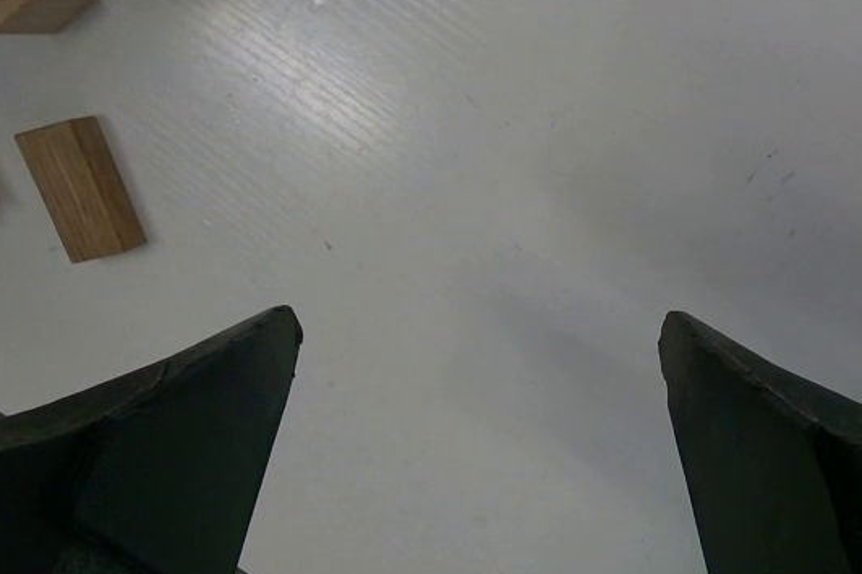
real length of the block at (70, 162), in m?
A ruler laid along the block at (70, 162) would read about 0.059 m.
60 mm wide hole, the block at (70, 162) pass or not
yes
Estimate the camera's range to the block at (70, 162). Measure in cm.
The distance between the lens and the block at (70, 162) is 26.7 cm.
